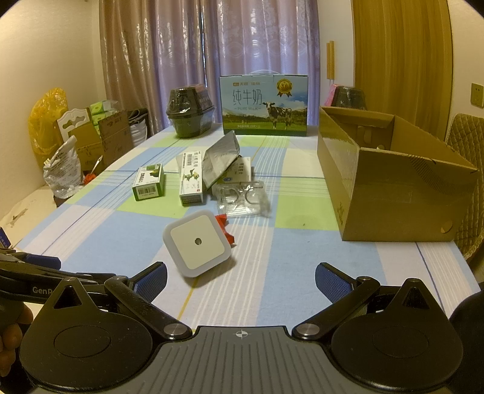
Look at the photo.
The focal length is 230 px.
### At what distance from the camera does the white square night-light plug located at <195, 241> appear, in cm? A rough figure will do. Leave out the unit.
24

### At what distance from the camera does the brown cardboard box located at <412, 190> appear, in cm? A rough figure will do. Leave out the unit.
22

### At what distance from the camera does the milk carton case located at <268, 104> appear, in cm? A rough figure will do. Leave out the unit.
64

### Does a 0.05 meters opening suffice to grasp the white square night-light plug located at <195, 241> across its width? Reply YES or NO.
NO

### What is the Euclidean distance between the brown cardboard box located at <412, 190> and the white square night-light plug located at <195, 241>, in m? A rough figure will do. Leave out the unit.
0.27

